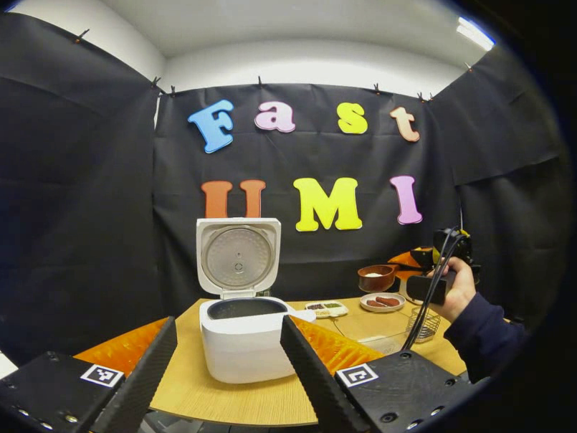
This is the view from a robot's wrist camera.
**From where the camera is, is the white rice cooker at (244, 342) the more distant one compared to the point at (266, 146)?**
No

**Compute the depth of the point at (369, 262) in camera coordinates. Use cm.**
Approx. 107.0 centimeters

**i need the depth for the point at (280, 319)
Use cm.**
Approx. 37.4 centimeters

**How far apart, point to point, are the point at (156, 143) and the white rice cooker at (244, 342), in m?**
Approx. 1.125 meters

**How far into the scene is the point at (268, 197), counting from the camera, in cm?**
Approx. 106.0 centimeters

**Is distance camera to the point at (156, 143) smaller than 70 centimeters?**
No

